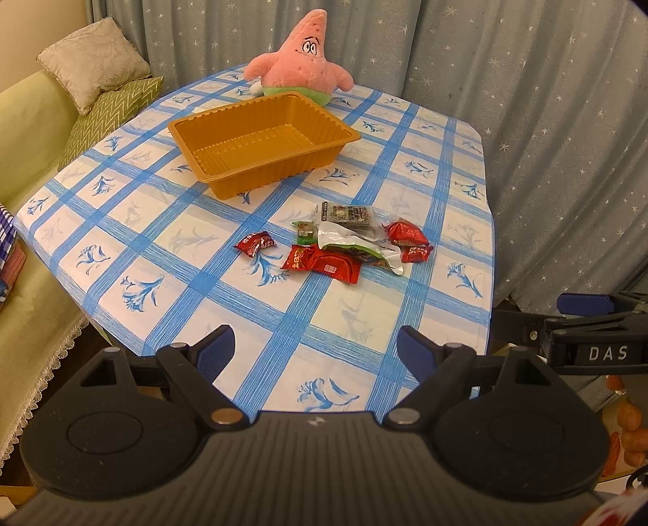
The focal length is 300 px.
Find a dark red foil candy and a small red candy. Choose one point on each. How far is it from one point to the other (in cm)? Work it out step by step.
Dark red foil candy: pixel (403, 232), depth ≈ 38.6 cm
Small red candy: pixel (250, 243), depth ≈ 36.7 cm
Offset across the image ≈ 19.7 cm
Depth offset = 38.6 − 36.7 = 1.9 cm
Straight-line distance = √(offset across the image² + depth offset²) = √(19.7² + 1.9²) = 19.8 cm
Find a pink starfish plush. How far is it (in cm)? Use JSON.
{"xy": [300, 66], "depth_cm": 54.1}
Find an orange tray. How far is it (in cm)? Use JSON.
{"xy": [239, 147], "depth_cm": 52.4}
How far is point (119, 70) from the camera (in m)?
0.909
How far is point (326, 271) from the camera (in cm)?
35.8
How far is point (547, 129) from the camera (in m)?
0.679
